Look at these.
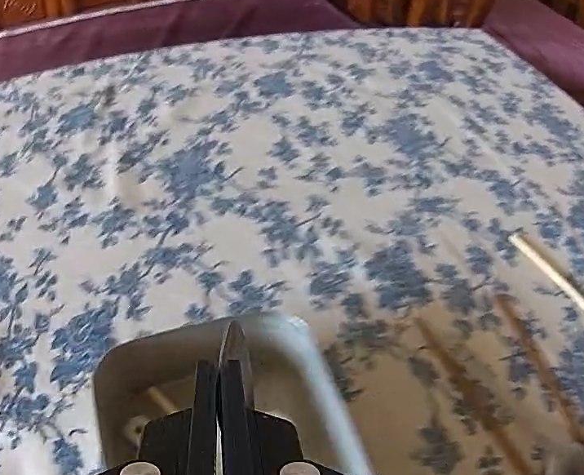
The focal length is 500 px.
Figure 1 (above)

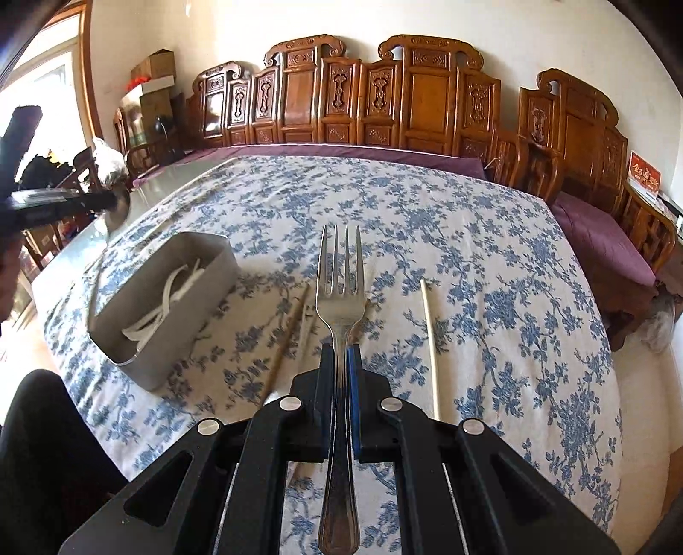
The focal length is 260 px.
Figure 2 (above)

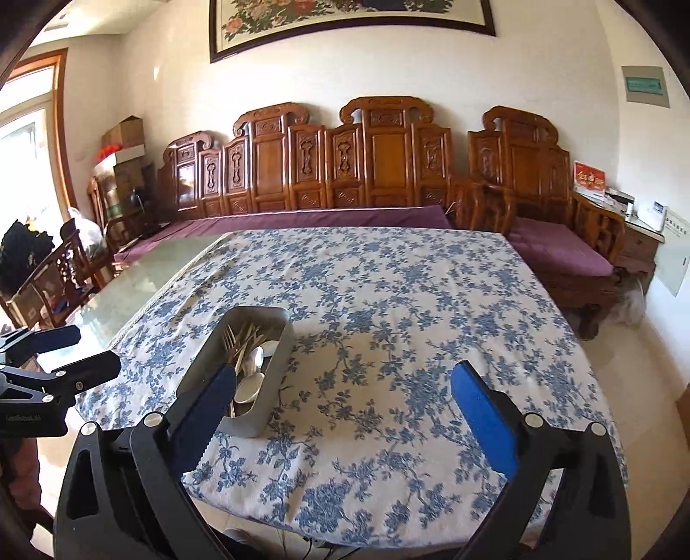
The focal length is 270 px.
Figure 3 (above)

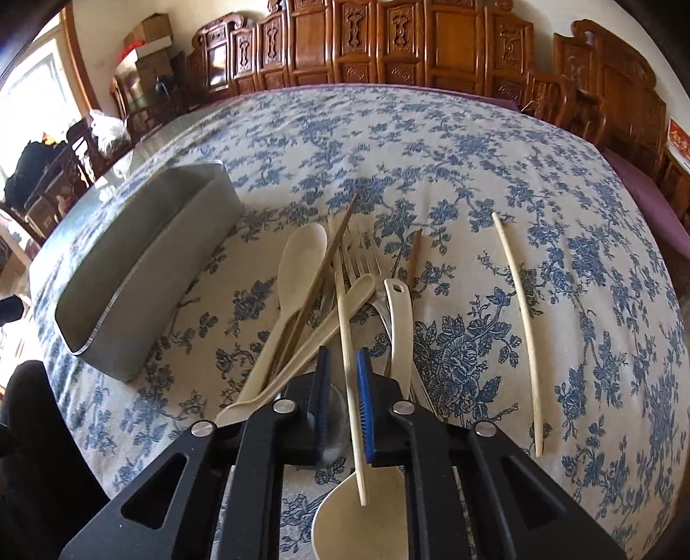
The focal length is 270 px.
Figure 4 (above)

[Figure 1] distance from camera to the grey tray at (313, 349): 27.0 centimeters
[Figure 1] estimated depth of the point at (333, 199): 43.8 centimeters
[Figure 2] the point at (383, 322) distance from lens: 27.3 centimeters
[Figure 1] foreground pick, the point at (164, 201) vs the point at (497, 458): the point at (497, 458)
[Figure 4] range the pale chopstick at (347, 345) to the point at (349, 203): 13.6 centimeters
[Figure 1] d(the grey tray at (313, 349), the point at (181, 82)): 42.4 centimeters
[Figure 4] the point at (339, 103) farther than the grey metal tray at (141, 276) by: 28.6 centimeters
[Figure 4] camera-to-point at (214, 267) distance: 20.5 centimeters
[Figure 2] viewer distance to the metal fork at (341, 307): 14.5 centimeters
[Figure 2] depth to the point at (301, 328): 27.3 centimeters
